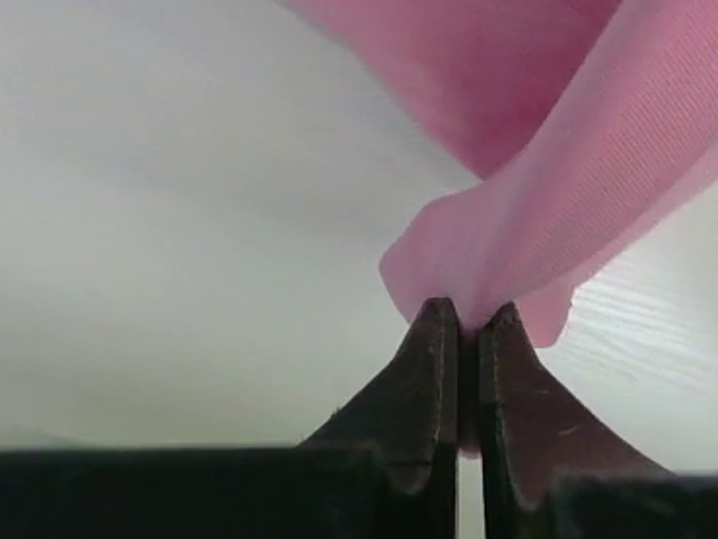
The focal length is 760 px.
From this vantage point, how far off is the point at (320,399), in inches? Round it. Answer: 15 in
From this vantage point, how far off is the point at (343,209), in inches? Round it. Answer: 13 in
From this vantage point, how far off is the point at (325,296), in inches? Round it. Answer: 14 in
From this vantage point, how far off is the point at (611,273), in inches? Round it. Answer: 13 in
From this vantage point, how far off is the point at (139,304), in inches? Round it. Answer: 15 in
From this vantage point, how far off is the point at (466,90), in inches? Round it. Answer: 12 in
